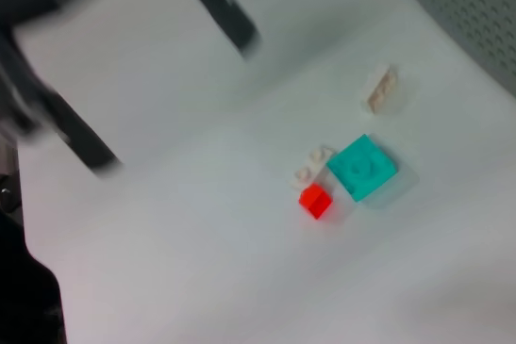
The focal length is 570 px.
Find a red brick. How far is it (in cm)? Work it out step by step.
Pixel: (315, 201)
Edge pixels: (304, 189), (326, 210)
Apparent span = √((326 - 304)² + (210 - 189)²) = 30 px
Actual span ≈ 1.9 cm
Depth = focal length · actual span / apparent span = 570 · 1.9 / 30 = 36.1 cm
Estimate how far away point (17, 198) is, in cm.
150.2
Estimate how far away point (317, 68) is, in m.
0.424
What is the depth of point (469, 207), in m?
0.315
